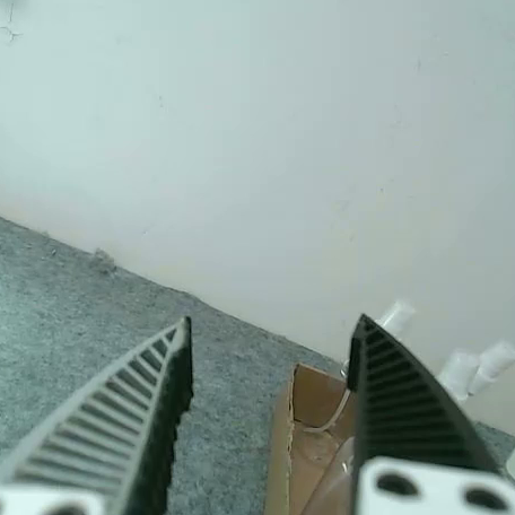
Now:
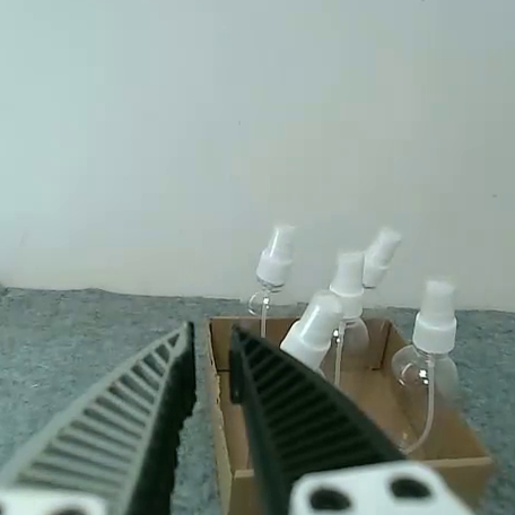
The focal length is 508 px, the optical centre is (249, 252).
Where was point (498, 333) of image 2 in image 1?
out of view
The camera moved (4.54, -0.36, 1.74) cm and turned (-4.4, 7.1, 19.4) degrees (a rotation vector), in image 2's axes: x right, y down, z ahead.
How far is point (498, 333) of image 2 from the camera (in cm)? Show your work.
Same point in image 1: out of view, so can't triangulate
Depth by eye ~ 54.7 cm
